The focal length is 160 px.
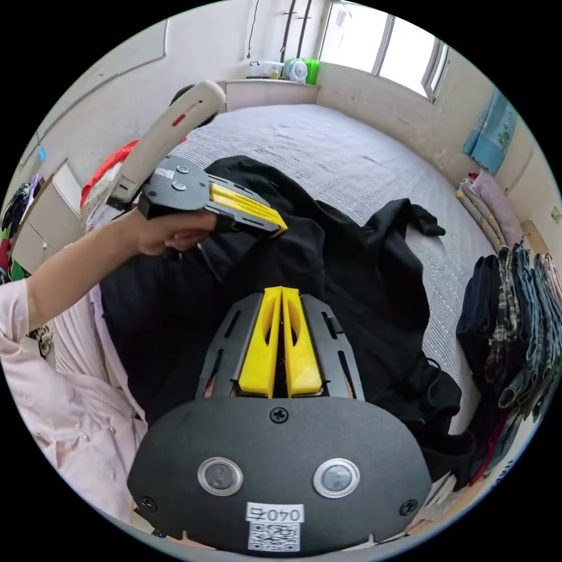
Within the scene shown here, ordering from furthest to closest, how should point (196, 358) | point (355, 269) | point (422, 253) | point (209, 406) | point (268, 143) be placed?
point (268, 143)
point (422, 253)
point (355, 269)
point (196, 358)
point (209, 406)

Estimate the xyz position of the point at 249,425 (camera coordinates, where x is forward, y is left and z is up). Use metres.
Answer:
(0.040, 0.010, -0.043)

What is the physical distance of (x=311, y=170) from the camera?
18.04 inches

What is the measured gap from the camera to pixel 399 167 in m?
0.628

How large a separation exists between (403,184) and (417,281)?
635 millimetres

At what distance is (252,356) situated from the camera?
0.069 meters

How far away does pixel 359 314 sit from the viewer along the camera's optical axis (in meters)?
0.256

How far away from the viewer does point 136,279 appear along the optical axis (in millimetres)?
238

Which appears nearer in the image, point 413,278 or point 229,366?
point 229,366

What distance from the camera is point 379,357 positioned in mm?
221

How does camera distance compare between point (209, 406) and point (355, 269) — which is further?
point (355, 269)

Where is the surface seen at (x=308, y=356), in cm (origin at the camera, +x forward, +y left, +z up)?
(6.9, -1.2, -3.1)

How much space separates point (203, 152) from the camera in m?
0.463

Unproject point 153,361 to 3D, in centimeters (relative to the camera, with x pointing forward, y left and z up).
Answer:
(19.3, 19.7, -11.4)

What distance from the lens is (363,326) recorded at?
0.247 meters

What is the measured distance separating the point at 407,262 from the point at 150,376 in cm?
48.3

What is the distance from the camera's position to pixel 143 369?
0.184 meters

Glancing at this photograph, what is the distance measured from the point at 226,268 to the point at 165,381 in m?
0.199

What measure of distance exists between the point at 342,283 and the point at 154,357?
0.336m

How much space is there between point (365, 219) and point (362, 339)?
0.328 m

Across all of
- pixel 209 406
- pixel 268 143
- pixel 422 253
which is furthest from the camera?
pixel 268 143

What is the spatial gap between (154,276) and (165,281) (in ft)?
0.102
